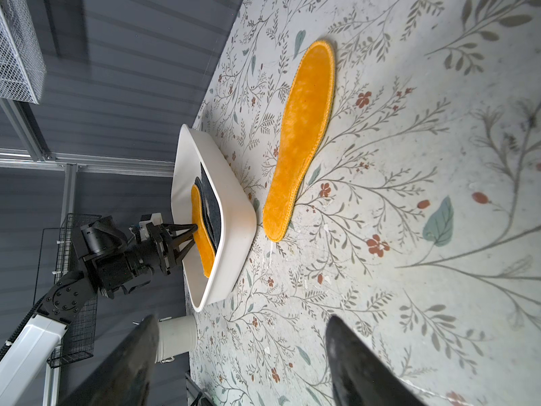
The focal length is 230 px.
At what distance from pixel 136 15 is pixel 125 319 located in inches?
31.28

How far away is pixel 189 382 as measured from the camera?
72.4 centimetres

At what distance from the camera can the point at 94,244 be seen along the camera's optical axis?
369 mm

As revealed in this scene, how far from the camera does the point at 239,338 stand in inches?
17.20

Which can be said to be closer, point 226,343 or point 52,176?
point 226,343

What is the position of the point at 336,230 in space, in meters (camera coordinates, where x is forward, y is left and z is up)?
(0.250, -0.068, -0.027)

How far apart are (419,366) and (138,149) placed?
35.55 inches

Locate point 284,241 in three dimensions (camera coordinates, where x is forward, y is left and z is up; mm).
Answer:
(324, -18, -49)

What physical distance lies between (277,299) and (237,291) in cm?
13.7

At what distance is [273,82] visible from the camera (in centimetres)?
34.3

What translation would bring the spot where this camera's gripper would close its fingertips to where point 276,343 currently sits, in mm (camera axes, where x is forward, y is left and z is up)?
(244, -17, -142)

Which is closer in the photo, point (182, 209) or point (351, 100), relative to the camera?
point (351, 100)

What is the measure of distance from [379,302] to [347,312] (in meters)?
0.037

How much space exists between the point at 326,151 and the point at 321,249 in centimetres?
10.3

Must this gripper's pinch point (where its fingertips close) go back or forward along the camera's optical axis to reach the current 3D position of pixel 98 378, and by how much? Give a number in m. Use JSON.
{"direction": "back", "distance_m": 0.037}

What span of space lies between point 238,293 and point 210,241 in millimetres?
109

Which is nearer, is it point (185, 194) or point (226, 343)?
point (226, 343)

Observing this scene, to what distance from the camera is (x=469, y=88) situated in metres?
0.163

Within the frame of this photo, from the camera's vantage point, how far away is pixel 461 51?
166 mm

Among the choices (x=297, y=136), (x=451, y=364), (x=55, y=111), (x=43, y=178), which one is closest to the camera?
(x=451, y=364)

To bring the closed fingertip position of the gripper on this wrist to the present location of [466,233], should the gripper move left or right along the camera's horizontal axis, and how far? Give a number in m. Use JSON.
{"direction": "right", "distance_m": 0.137}

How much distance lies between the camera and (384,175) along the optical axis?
20.8 centimetres

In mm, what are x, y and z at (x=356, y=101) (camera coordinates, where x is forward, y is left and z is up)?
(230, -81, 91)

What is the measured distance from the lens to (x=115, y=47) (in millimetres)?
461

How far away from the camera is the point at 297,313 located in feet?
0.988

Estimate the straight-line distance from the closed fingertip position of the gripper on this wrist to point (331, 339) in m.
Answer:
0.035

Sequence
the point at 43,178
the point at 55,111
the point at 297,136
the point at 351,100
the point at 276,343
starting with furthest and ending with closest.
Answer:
1. the point at 43,178
2. the point at 55,111
3. the point at 276,343
4. the point at 297,136
5. the point at 351,100
